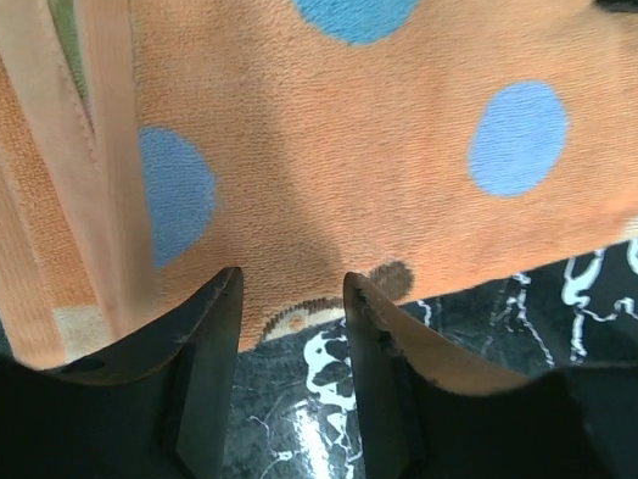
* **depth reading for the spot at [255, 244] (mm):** 162
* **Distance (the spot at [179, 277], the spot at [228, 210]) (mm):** 28
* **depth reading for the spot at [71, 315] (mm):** 150
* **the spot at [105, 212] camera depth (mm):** 143
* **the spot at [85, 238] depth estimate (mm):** 144
